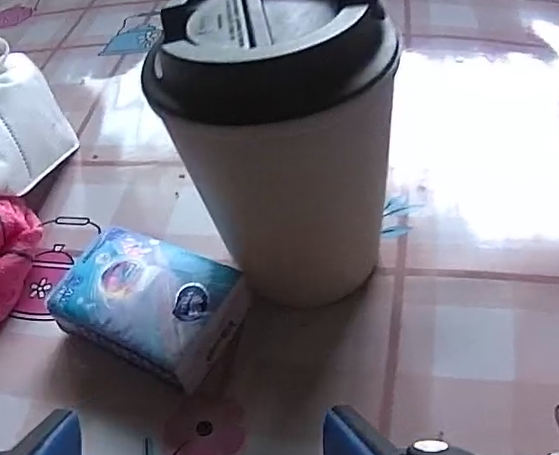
For this image, is the surface at (235, 299) less than 8 inches away from the camera? No
How far are the surface at (501, 115) and the surface at (54, 147) from each other? Give it in inches. Approximately 10.0 inches
how far away is the surface at (196, 200) from the camera in this shot
Give it in inches. Approximately 12.5 inches
